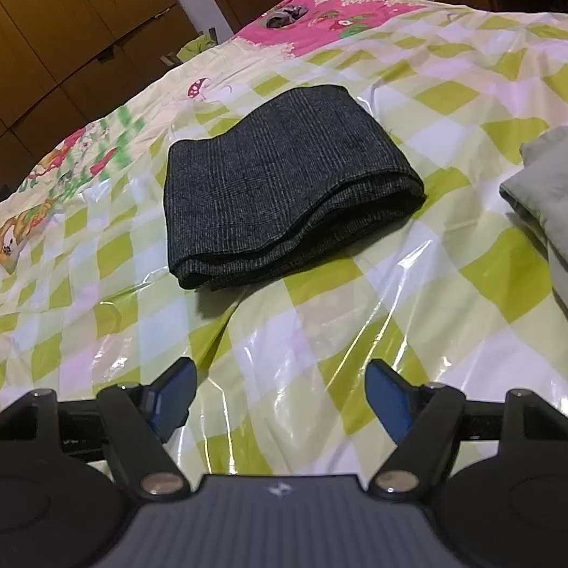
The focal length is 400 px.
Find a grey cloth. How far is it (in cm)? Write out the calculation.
Pixel: (306, 176)
Endpoints: (167, 238), (388, 135)
Size in pixels = sqrt((388 - 167)^2 + (238 - 135)^2) = 244 px
Real size: about 21.1 cm
Depth = focal length * real size / size in pixels = 400 * 21.1 / 244 = 34.6 cm
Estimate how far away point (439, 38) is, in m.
0.49
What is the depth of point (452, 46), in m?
0.46
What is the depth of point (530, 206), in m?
0.20
